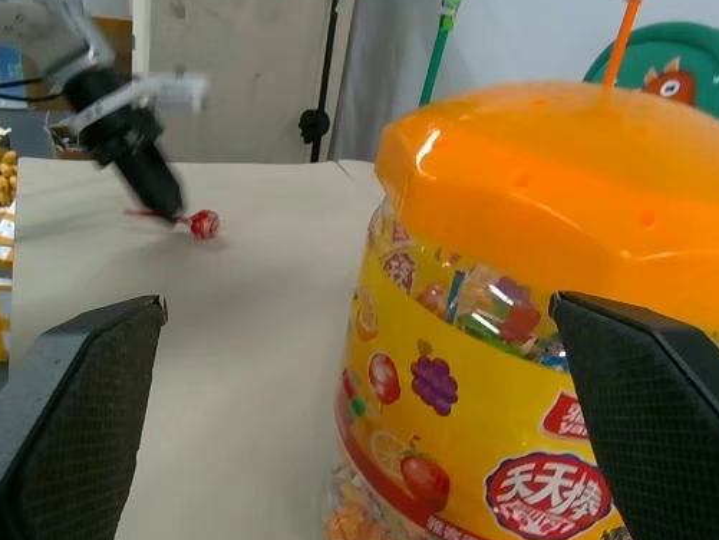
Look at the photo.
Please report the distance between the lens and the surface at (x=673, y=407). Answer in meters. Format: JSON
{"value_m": 0.071}
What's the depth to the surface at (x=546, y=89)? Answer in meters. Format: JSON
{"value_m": 0.194}
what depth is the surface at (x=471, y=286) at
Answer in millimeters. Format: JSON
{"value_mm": 160}
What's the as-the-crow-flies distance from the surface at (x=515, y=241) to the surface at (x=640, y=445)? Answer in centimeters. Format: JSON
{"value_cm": 7.7}
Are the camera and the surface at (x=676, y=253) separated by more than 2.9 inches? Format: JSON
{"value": true}
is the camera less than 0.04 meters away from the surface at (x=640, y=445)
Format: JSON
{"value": false}
